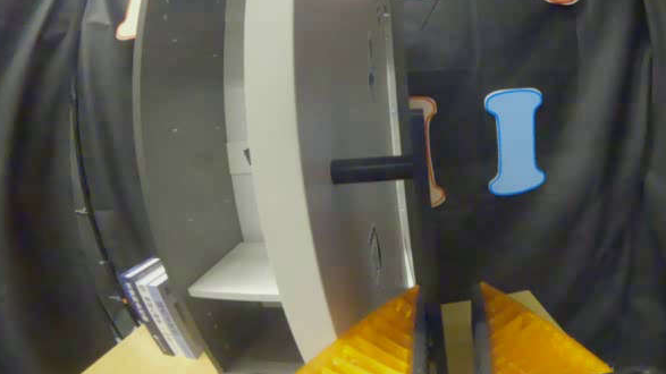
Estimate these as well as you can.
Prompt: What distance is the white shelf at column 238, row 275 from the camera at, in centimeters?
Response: From where the picture was taken, the white shelf at column 238, row 275 is about 60.8 centimeters away.

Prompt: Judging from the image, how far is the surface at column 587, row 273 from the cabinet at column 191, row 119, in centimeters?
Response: A straight line from the surface at column 587, row 273 to the cabinet at column 191, row 119 would be 120.7 centimeters long.

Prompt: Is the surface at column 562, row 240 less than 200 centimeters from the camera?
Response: Yes.

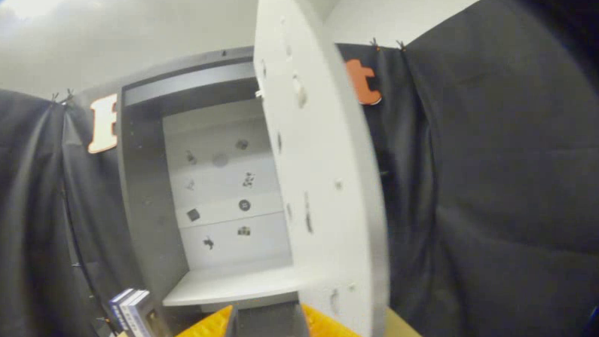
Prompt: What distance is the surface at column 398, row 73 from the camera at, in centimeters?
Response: From where the picture was taken, the surface at column 398, row 73 is about 117.5 centimeters away.

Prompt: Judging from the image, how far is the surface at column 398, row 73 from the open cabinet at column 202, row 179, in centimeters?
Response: A straight line from the surface at column 398, row 73 to the open cabinet at column 202, row 179 would be 114.3 centimeters long.

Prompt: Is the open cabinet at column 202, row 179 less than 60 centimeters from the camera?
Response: No.

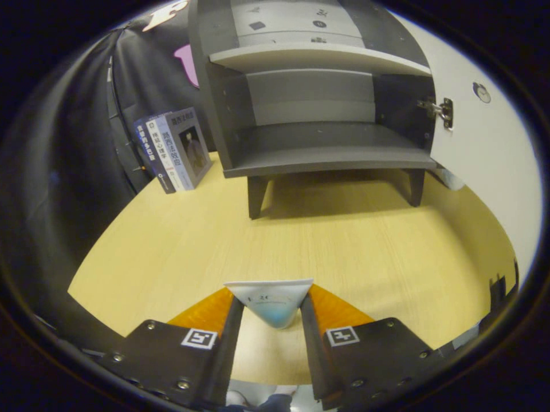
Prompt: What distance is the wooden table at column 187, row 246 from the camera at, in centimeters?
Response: From where the picture was taken, the wooden table at column 187, row 246 is about 31.6 centimeters away.

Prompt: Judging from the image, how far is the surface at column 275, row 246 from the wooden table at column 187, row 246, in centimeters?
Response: A straight line from the surface at column 275, row 246 to the wooden table at column 187, row 246 would be 16.6 centimeters long.

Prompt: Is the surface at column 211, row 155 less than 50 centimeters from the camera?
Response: No.

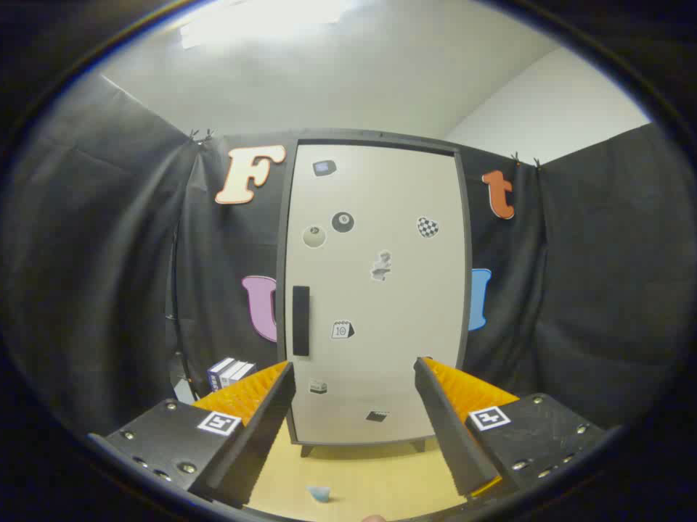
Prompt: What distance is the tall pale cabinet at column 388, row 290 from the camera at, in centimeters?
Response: From where the picture was taken, the tall pale cabinet at column 388, row 290 is about 43.0 centimeters away.

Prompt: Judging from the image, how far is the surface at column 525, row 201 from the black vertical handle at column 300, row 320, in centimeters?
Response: A straight line from the surface at column 525, row 201 to the black vertical handle at column 300, row 320 would be 126.9 centimeters long.

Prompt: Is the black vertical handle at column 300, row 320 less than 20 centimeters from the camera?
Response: No.

